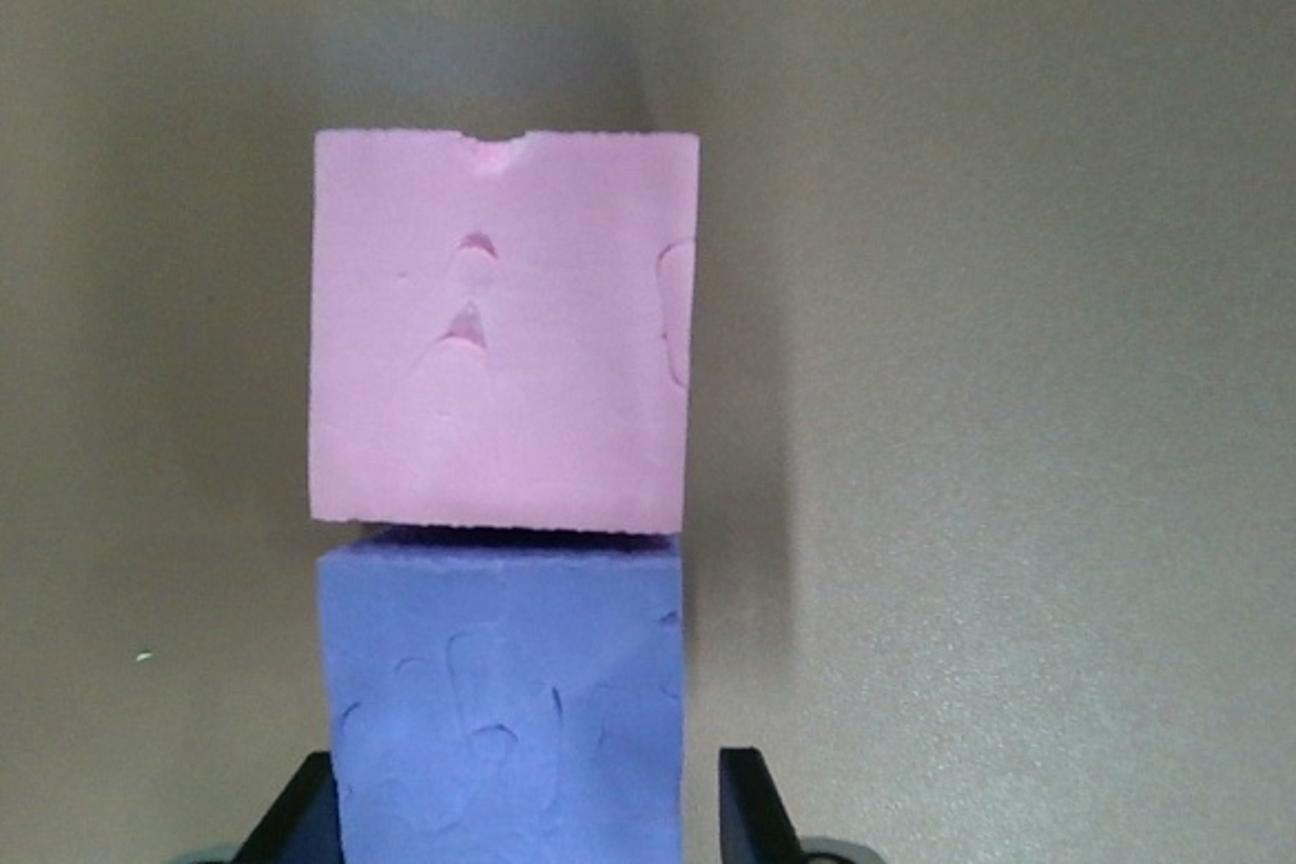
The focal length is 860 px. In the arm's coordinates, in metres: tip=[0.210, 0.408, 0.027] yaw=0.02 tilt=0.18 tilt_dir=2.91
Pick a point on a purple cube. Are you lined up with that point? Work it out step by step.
Purple cube: pixel (499, 772)
Where the gripper would land: (535, 778)
Offset right in the image ≈ 0.000 m
Offset up in the image ≈ 0.012 m
Image right, in the arm's axes = (cos(yaw), sin(yaw)) = (cos(0.02), sin(0.02)) = (1.000, 0.020)
Image up, in the arm's axes = (-sin(yaw), cos(yaw)) = (-0.020, 1.000)
Move = offset right * image right + offset up * image up = 0.000 * (1.000, 0.020) + 0.012 * (-0.020, 1.000) = (0.000, 0.012) m
Goal = tip + move = (0.210, 0.408) + (0.000, 0.012) = (0.210, 0.420) m
Length of the move = sqrt(0.000^2 + 0.012^2) = 0.012 m
Lined up (within 0.02 m)? 0.012 < 0.02, so yes
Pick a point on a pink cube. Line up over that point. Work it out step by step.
Pink cube: pixel (504, 328)
Where the gripper would land: (535, 778)
Offset right in the image ≈ 0.002 m
Offset up in the image ≈ 0.083 m
Image right, in the arm's axes = (cos(yaw), sin(yaw)) = (cos(0.02), sin(0.02)) = (1.000, 0.020)
Image up, in the arm's axes = (-sin(yaw), cos(yaw)) = (-0.020, 1.000)
Move = offset right * image right + offset up * image up = 0.002 * (1.000, 0.020) + 0.083 * (-0.020, 1.000) = (0.000, 0.083) m
Goal = tip + move = (0.210, 0.408) + (0.000, 0.083) = (0.210, 0.491) m
Length of the move = sqrt(0.000^2 + 0.083^2) = 0.083 m
Lined up before the move (within 0.02 m)? 0.083 >= 0.02, so no
